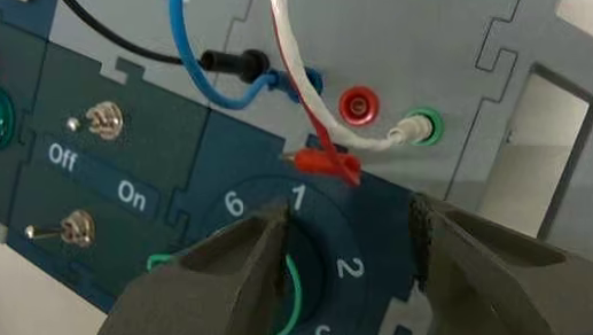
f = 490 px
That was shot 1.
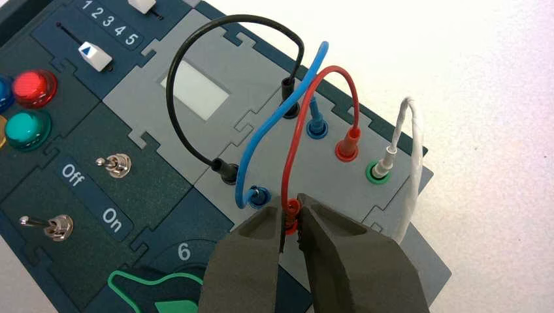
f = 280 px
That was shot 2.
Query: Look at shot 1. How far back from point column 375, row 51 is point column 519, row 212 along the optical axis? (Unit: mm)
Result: Something like 59 mm.
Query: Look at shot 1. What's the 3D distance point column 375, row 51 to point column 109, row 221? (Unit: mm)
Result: About 143 mm, straight-line.
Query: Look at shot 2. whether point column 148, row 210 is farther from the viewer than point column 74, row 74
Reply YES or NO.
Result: NO
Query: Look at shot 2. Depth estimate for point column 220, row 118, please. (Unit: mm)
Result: Approximately 187 mm.
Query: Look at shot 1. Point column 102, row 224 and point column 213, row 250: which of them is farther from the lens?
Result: That would be point column 102, row 224.
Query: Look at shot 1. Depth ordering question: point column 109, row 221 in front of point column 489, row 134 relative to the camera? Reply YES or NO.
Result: NO
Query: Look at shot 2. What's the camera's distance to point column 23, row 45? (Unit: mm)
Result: Approximately 224 mm.
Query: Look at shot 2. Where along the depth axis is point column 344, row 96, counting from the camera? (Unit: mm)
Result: Maybe 180 mm.
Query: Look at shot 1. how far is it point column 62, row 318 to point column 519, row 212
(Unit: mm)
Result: Straight line: 327 mm.
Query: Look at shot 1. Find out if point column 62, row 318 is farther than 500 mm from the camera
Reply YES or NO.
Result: NO
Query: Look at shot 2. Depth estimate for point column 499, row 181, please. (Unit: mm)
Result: I'd say 235 mm.
